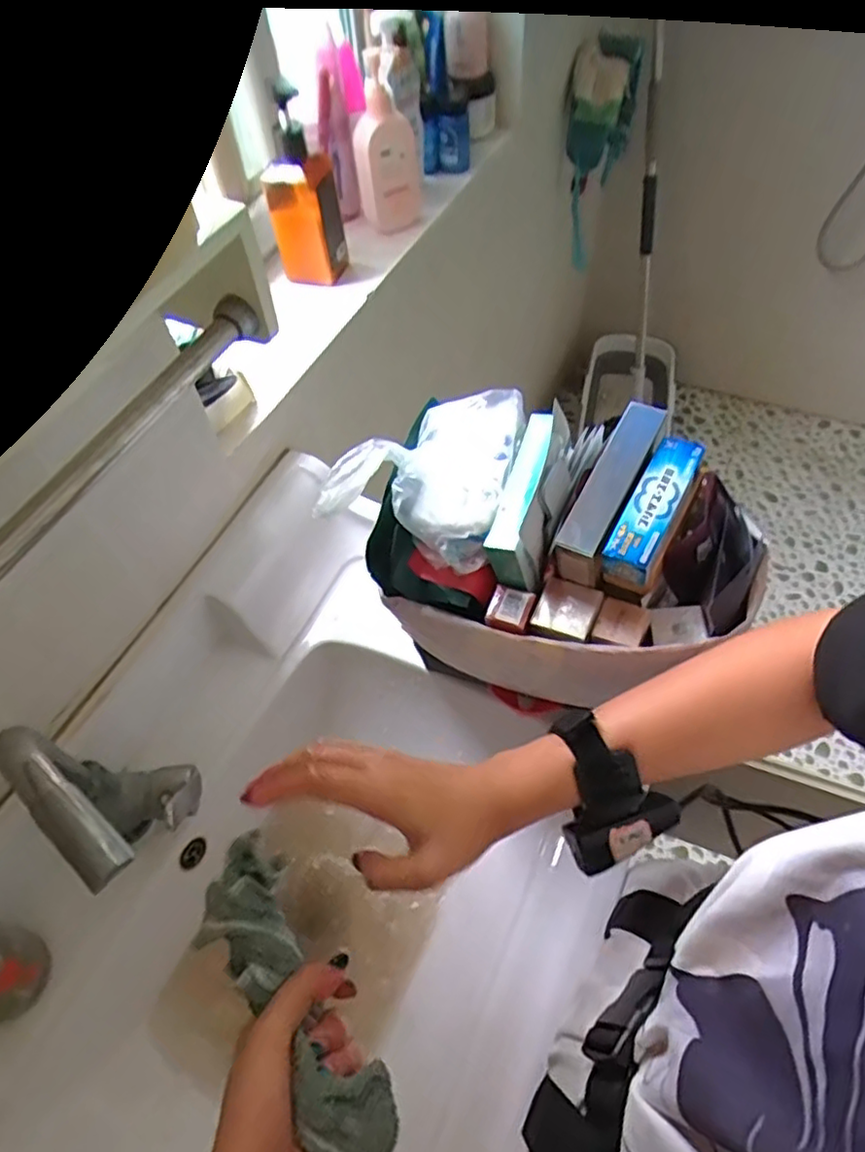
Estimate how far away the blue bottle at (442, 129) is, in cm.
91.4
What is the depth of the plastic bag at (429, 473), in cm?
47.7
